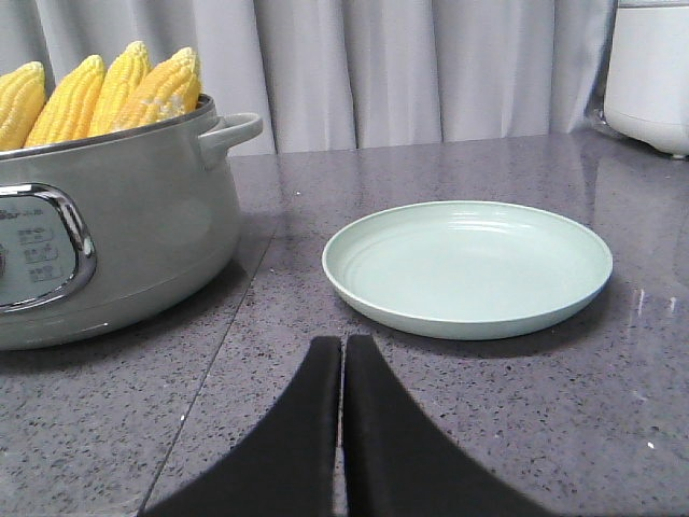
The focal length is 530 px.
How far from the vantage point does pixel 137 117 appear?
37.7cm

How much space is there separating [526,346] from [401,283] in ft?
0.336

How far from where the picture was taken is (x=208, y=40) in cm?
75.6

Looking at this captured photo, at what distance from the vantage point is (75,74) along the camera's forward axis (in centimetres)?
46.8

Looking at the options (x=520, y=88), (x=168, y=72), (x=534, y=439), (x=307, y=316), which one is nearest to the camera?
(x=534, y=439)

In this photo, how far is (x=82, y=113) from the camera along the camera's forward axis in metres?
0.440

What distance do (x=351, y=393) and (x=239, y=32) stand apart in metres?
0.739

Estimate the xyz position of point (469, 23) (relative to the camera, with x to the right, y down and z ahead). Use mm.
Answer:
(174, -302, 741)

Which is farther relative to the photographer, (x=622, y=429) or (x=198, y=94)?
(x=198, y=94)

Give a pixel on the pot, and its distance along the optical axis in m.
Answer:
(108, 249), 0.321 m

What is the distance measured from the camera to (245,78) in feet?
2.535

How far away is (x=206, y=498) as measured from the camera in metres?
0.061

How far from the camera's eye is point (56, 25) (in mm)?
755

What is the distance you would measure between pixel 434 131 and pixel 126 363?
586 millimetres

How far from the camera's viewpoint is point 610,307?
34.8 cm

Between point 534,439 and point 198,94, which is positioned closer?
point 534,439

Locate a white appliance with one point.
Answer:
(649,65)

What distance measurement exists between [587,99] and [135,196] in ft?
2.162

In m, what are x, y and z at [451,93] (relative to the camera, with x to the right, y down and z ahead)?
(0.157, -0.218, 0.781)

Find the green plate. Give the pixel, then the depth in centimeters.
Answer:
[468, 265], 40.5 centimeters
